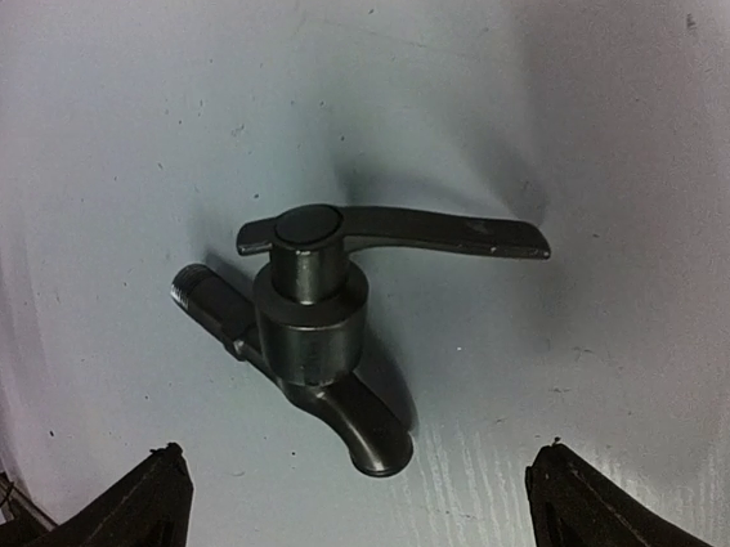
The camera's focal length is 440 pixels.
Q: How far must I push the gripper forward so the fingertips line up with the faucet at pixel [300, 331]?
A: ~2.3 centimeters
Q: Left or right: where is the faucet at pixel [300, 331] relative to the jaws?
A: left
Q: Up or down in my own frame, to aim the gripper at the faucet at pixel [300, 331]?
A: up
